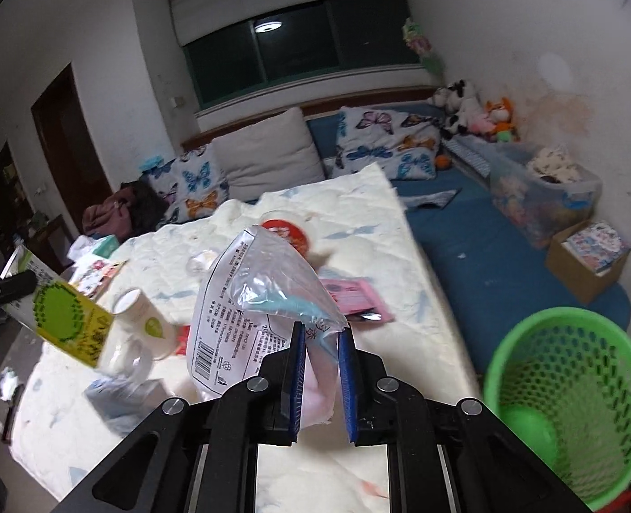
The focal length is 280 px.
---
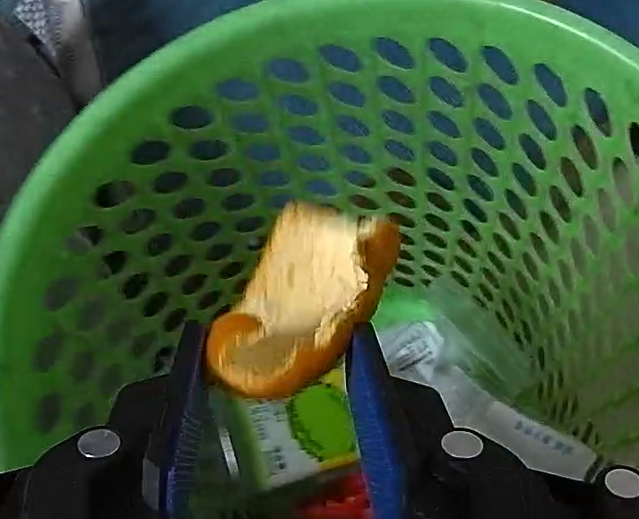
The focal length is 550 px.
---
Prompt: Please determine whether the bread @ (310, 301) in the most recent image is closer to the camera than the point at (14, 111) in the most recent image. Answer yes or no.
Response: yes

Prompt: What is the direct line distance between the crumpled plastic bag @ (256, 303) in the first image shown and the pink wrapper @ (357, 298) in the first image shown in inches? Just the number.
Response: 7.1

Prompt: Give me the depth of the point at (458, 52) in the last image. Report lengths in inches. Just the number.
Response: 8.5

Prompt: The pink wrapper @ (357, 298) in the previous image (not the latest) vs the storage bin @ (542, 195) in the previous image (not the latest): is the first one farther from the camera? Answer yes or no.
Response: no

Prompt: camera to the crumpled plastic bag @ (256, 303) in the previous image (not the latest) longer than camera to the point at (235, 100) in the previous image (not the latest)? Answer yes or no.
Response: no

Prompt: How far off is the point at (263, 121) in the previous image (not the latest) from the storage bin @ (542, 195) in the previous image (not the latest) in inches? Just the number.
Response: 57.5

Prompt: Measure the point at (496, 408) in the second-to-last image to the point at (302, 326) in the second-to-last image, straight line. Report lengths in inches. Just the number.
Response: 8.9

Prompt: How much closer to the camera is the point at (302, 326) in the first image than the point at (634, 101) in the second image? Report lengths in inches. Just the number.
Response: 2.6

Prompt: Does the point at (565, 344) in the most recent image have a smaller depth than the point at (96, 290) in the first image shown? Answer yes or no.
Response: yes

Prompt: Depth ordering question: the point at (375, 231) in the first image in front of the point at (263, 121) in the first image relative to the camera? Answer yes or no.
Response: yes

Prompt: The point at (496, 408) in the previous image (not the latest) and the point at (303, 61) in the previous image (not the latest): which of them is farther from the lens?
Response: point at (303, 61) in the previous image (not the latest)

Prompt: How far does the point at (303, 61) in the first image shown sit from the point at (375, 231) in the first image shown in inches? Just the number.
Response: 88.9

